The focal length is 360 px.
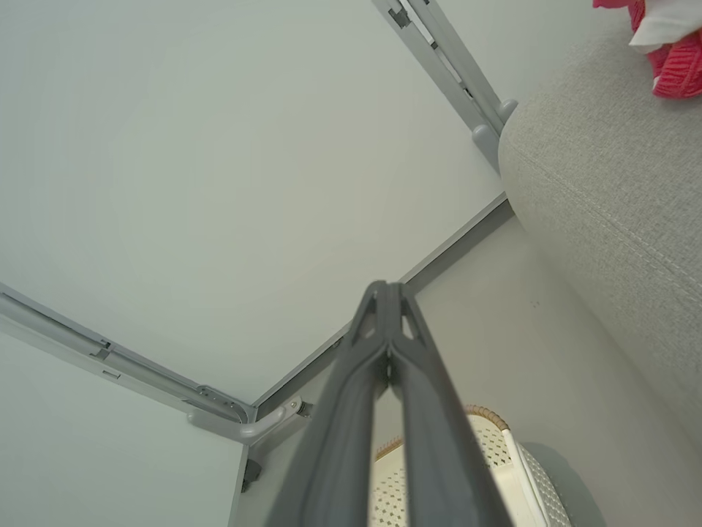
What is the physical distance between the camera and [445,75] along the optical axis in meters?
0.66

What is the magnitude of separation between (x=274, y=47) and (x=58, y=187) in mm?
504

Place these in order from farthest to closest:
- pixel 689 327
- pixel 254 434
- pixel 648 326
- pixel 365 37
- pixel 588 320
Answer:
pixel 254 434 > pixel 365 37 > pixel 588 320 > pixel 648 326 > pixel 689 327

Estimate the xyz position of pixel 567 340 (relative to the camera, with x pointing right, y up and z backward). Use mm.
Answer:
(350, -125, -549)

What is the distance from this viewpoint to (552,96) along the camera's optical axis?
0.35 metres

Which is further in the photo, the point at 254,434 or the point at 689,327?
the point at 254,434

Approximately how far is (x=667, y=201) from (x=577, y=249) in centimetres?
8.8

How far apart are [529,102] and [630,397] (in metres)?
0.40

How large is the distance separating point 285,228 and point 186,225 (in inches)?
8.13

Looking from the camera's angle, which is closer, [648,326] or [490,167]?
[648,326]

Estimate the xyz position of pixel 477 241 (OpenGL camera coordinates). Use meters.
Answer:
(0.313, 0.052, -0.861)

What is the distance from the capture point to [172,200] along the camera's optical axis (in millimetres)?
752

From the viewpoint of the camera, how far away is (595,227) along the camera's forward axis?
0.26 meters

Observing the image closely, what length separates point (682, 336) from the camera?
7.51 inches

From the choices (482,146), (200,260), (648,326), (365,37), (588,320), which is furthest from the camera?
(200,260)

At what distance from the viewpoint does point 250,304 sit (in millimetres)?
893

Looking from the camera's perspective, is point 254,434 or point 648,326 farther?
point 254,434

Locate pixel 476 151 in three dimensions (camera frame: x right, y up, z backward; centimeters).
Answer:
(26.5, 23.3, -73.1)

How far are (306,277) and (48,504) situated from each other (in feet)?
2.00

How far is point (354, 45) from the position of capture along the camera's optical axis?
24.70 inches

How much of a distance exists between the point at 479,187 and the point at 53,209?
2.907ft

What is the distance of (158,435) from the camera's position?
816mm

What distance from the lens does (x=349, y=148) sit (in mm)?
717
